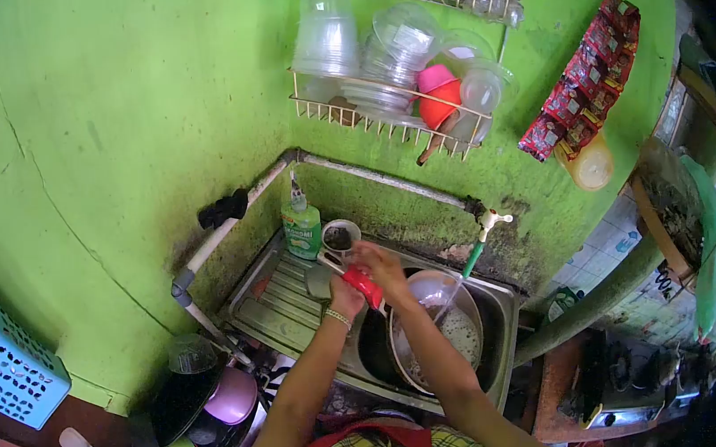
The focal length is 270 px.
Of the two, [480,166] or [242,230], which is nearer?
[480,166]

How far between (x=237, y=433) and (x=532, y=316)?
104.7 cm

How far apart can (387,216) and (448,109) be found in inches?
15.37

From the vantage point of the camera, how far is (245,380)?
46.8cm

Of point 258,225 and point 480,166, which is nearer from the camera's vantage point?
point 480,166

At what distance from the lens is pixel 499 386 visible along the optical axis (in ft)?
1.72

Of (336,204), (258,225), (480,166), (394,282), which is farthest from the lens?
(336,204)

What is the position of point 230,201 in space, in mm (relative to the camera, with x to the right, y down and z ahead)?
(-242, -41, 480)

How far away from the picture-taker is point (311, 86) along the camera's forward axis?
471 millimetres

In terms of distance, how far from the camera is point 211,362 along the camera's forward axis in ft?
1.45

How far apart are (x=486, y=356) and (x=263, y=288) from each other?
635mm

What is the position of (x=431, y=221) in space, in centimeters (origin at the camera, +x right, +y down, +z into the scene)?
(18.7, -0.5, 67.8)

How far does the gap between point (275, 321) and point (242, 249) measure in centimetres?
20.1

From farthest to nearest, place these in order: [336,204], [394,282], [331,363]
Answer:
[336,204] → [394,282] → [331,363]

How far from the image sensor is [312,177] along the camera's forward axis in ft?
2.37

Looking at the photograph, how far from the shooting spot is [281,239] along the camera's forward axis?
2.463 ft

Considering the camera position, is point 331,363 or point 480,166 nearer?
point 331,363

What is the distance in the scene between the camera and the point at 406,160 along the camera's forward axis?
58.2 cm

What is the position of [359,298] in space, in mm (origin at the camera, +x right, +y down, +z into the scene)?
(4, 149, 526)

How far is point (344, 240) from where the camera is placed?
29.97 inches

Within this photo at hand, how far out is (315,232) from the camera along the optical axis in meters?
0.65

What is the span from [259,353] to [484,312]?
2.407ft

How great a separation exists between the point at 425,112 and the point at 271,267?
540 mm
